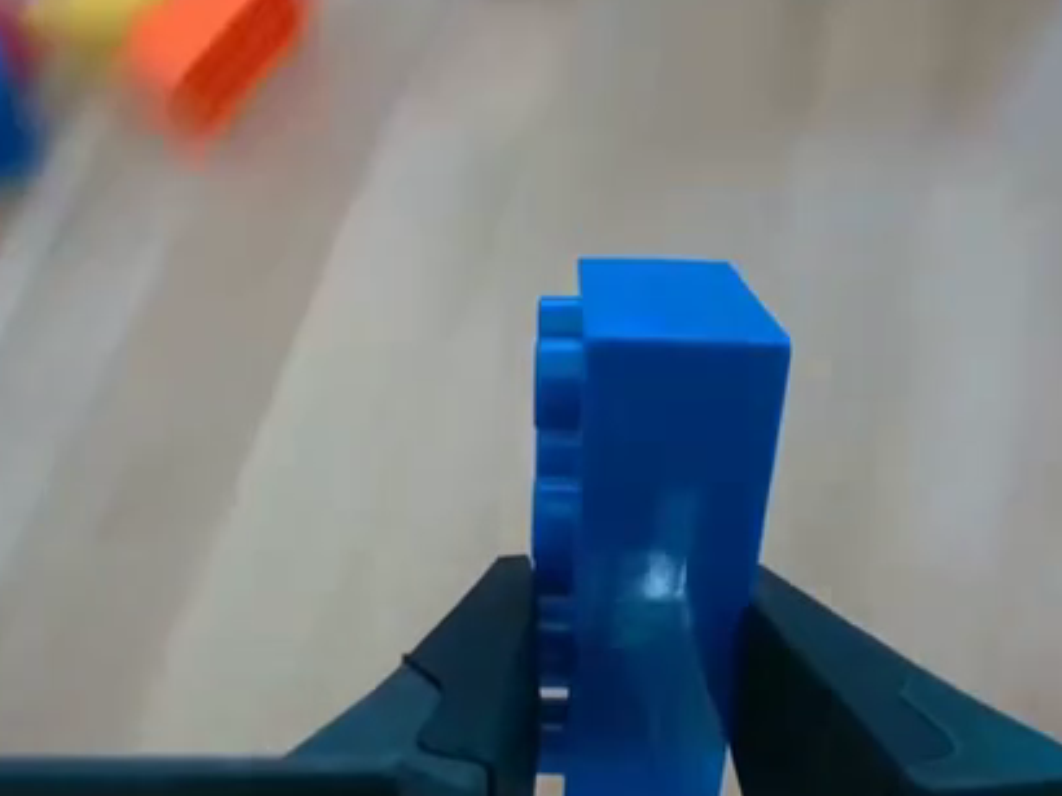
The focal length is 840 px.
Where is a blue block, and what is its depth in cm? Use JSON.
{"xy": [659, 348], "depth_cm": 7.9}
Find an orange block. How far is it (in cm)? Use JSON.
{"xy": [211, 40], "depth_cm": 26.6}
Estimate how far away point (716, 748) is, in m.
0.098
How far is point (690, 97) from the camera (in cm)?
32.7
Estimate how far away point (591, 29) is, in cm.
32.9
